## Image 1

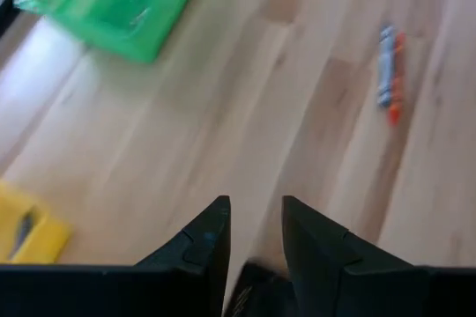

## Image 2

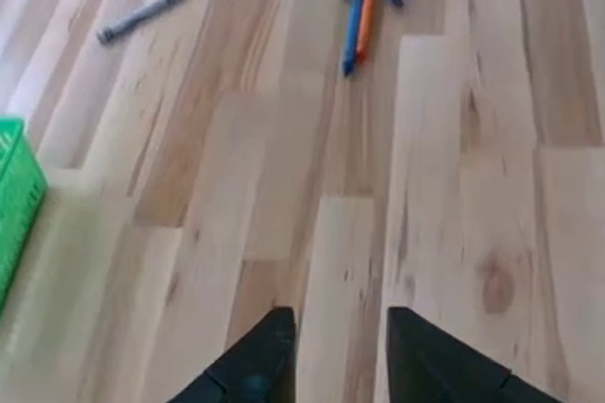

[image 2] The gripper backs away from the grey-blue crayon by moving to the right.
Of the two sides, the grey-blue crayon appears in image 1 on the right.
